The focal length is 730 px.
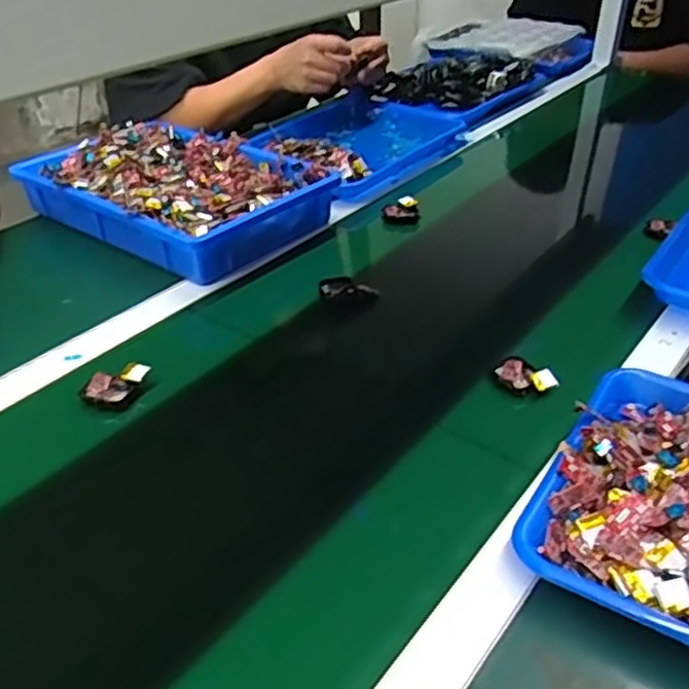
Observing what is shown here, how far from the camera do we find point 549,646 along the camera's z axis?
0.437 m

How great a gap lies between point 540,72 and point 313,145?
57.5 cm

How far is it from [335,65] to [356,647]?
900 millimetres

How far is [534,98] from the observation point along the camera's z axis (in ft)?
4.524

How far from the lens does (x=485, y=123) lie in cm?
124.7

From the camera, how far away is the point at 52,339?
28.54 inches

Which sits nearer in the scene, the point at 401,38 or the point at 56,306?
the point at 56,306

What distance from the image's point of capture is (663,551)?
458 mm

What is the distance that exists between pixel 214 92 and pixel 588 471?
90.3 centimetres

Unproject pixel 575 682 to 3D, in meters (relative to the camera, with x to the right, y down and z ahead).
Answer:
(0.134, 0.196, 0.421)

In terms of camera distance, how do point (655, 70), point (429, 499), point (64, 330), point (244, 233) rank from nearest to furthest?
1. point (429, 499)
2. point (64, 330)
3. point (244, 233)
4. point (655, 70)

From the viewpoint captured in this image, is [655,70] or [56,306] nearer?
[56,306]

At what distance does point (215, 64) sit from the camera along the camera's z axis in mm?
1174

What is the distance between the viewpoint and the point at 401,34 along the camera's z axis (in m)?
2.383

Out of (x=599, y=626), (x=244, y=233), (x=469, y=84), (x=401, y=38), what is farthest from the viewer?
(x=401, y=38)

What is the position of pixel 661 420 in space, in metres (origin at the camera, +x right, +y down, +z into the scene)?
(0.245, 0.058, 0.566)

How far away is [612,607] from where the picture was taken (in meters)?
0.433

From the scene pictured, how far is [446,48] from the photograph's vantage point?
60.47 inches

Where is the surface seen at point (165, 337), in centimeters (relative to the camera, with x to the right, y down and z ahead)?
(-17.6, -0.7, 71.2)

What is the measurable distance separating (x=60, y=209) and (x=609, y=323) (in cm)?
66.8

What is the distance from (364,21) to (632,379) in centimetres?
179.9

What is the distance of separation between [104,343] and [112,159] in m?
0.347

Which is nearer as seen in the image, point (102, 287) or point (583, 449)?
point (583, 449)
